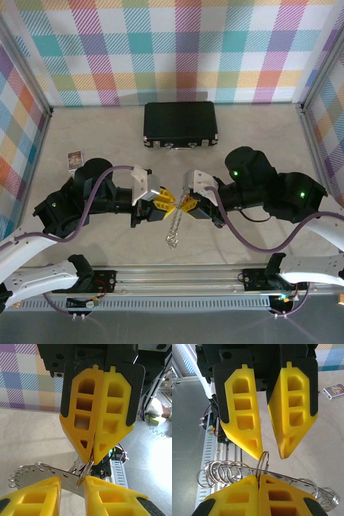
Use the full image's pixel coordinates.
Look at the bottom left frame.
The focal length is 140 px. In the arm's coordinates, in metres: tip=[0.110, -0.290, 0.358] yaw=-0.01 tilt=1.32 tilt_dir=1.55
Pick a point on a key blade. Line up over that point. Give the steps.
Key blade: pixel (48, 473)
Going straight down, the gripper lands at: (71, 489)
Gap right in the image ≈ -0.018 m
Gap up in the image ≈ 0.015 m
Image right, in the arm's axes = (cos(yaw), sin(yaw)) = (cos(-0.01), sin(-0.01)) = (1.000, -0.010)
Image up, in the arm's axes = (-sin(yaw), cos(yaw)) = (0.010, 1.000)
Move = gap right * image right + gap up * image up = -0.018 * (1.000, -0.010) + 0.015 * (0.010, 1.000) = (-0.018, 0.015) m
Goal = tip + move = (0.110, -0.290) + (-0.018, 0.015) = (0.092, -0.275) m
Distance to move = sqrt((-0.018)^2 + 0.015^2) = 0.023 m
Lined up before the move (within 0.02 m)? 0.023 >= 0.02, so no
